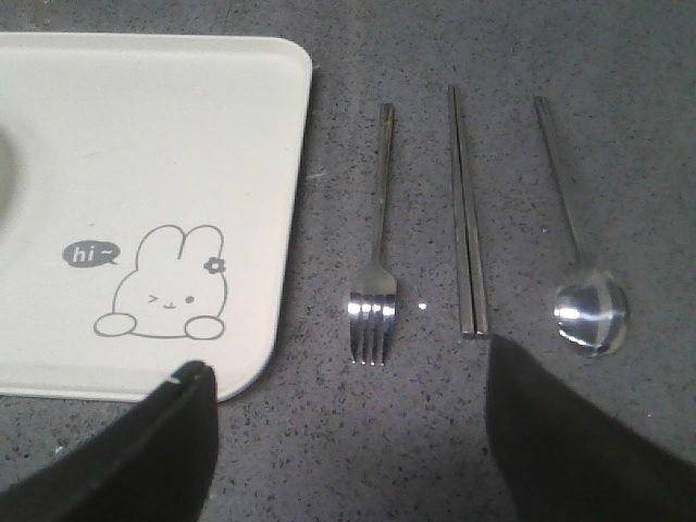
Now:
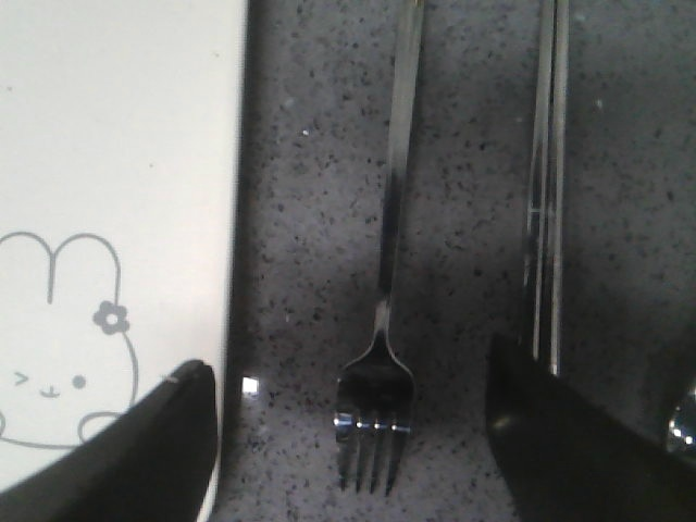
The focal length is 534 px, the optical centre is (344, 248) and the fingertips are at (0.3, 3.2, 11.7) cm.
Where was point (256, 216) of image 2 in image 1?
[303, 218]
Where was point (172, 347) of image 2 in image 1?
[250, 278]
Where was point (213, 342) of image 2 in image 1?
[275, 274]
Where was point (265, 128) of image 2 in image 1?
[310, 179]
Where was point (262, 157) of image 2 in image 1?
[308, 192]
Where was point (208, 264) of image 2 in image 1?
[274, 238]
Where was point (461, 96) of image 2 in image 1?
[414, 165]
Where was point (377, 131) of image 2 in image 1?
[370, 180]
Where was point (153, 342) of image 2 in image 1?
[239, 275]
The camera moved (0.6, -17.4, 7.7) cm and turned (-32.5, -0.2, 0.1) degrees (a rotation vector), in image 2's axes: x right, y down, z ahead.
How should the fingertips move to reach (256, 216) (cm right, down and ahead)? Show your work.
In image 1: (303, 218)
Lens distortion: small
Corrected for the turn = (303, 218) rotated by (32.5, 0.2, -0.1) degrees = (295, -136)
Parallax in y = -136 − 216 = -352 px
Pixels from centre = -136 − 248 = -384 px
Depth = (focal length × move down − pixels from centre × move ahead) ÷ parallax = (534 × (-17.4) − (-384) × 7.7) ÷ (-352) = (-9291.6 − (-2956.8)) ÷ (-352) = -6334.8 ÷ (-352) = 18.0 cm
Right of the camera = (x − centre x) × depth ÷ focal length = (256 − 344) × 18.0 ÷ 534 = -3.0 cm
Down from the camera = (y − centre y) × depth ÷ focal length = (216 − 248) × 18.0 ÷ 534 = -1.1 cm
Offset = (right, down, depth) − fingertips = (-3.0, -1.1, 18.0) − (0.3, 3.2, 11.7) = (-3.3, -4.3, 6.3) cm
Would the fingertips close on that exact spot? no
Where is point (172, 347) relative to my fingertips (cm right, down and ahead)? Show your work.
In image 1: (250, 278)
Lens distortion: small
Corrected for the turn = (250, 278) rotated by (32.5, 0.2, -0.1) degrees = (238, -51)
Parallax in y = -51 − 347 = -398 px
Pixels from centre = -51 − 248 = -299 px
Depth = (focal length × move down − pixels from centre × move ahead) ÷ parallax = (534 × (-17.4) − (-299) × 7.7) ÷ (-398) = (-9291.6 − (-2302.3)) ÷ (-398) = -6989.3 ÷ (-398) = 17.6 cm
Right of the camera = (x − centre x) × depth ÷ focal length = (172 − 344) × 17.6 ÷ 534 = -5.7 cm
Down from the camera = (y − centre y) × depth ÷ focal length = (347 − 248) × 17.6 ÷ 534 = 3.3 cm
Offset = (right, down, depth) − fingertips = (-5.7, 3.3, 17.6) − (0.3, 3.2, 11.7) = (-6.0, 0.1, 5.9) cm
Would the fingertips close on that exact spot? no
